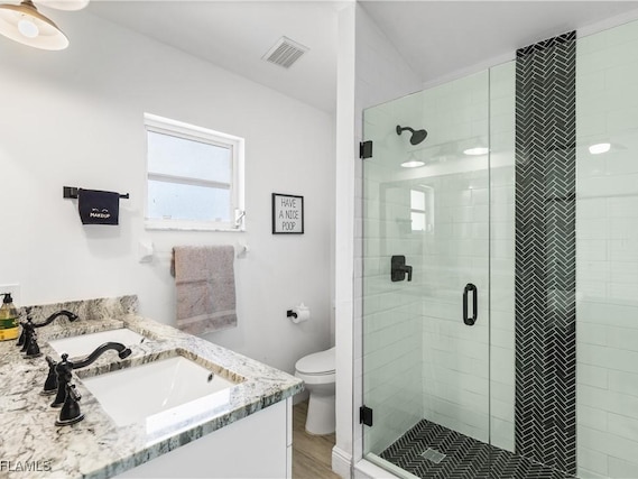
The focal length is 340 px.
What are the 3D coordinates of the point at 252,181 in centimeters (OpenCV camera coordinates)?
(-47, -41, 242)

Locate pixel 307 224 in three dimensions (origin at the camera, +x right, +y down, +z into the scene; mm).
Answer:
(-90, -121, 2812)

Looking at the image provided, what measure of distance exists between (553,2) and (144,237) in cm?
250

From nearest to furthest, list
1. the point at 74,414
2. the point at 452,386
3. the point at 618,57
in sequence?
the point at 74,414 → the point at 618,57 → the point at 452,386

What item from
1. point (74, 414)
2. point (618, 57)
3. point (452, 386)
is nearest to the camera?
point (74, 414)

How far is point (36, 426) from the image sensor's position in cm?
73

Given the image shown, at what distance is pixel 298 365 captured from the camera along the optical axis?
2278 millimetres

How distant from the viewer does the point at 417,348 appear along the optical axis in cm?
220

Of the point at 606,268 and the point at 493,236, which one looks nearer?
the point at 606,268

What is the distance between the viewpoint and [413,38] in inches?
79.9

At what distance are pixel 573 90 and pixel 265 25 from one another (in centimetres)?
172

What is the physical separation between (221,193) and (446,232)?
1.52 meters

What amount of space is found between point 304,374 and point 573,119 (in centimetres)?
214

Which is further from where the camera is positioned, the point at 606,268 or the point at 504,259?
the point at 504,259

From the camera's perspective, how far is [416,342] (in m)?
2.19

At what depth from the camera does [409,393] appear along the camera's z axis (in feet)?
6.92

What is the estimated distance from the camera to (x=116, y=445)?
67 cm

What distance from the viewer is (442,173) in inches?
80.2

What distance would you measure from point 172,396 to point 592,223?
2.07m

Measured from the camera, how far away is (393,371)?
202 cm

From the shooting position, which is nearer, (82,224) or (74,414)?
(74,414)

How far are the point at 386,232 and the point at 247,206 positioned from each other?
1.01 m

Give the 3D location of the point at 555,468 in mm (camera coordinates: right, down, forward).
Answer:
(1277, 1233, 1771)
